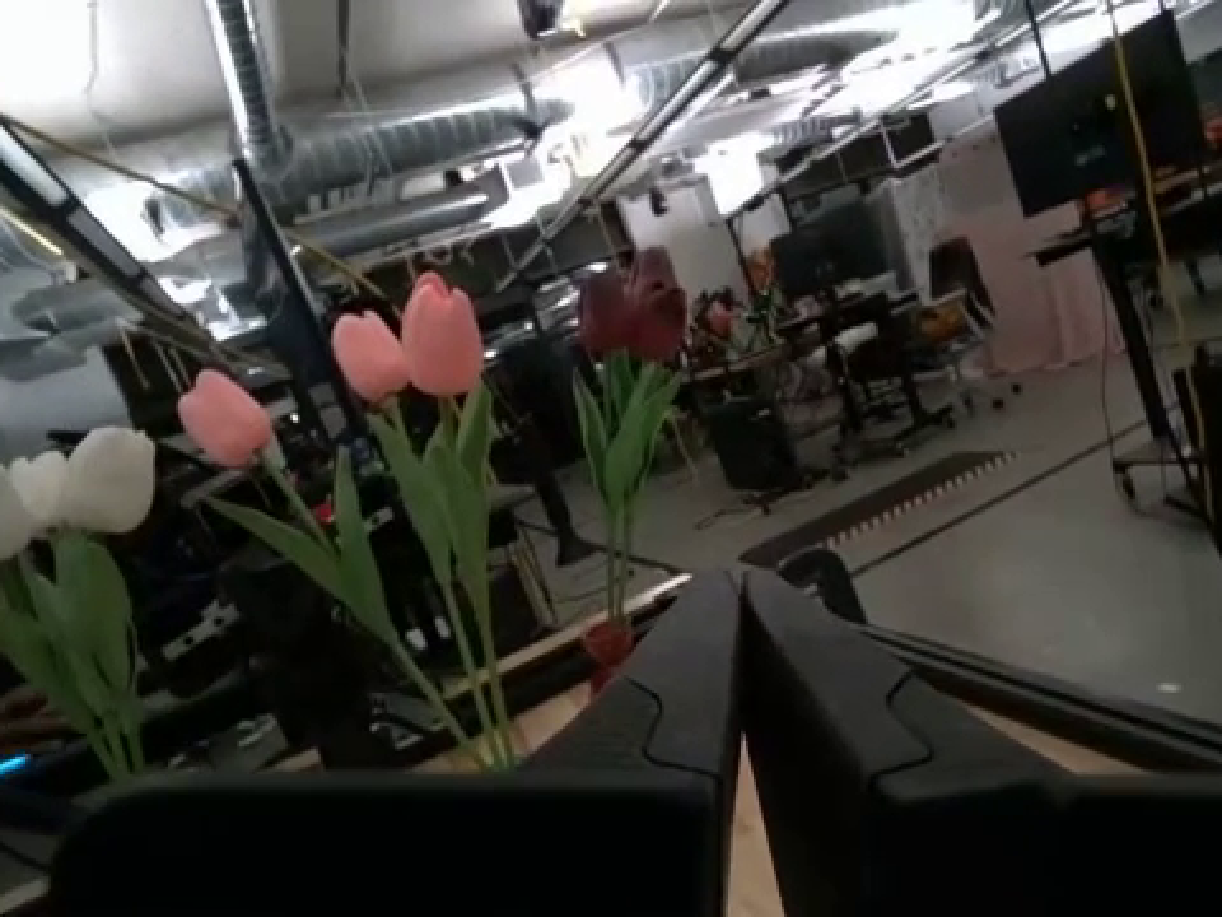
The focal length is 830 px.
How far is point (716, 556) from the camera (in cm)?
398.2
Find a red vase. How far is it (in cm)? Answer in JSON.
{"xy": [609, 638], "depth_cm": 53.7}
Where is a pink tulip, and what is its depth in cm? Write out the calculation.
Location: (225, 419)
Endpoints: (195, 391), (256, 452)
Size in the image = sqrt((256 - 195)^2 + (452 - 391)^2) = 86 px
Real size ≈ 4.0 cm
Distance from the camera = focal length * real size / size in the image = 830 * 4.0 / 86 = 38.6 cm
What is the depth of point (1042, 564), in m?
2.69
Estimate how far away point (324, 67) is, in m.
4.11
